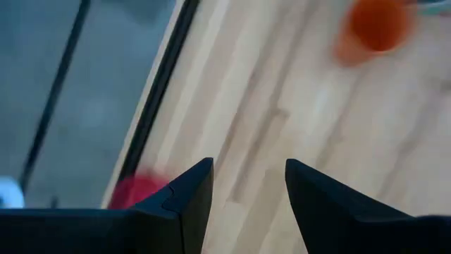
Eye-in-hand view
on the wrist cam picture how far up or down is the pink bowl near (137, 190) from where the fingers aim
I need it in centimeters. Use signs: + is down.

+17.9

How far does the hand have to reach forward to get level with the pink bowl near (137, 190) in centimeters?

23.8

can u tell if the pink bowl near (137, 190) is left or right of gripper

left

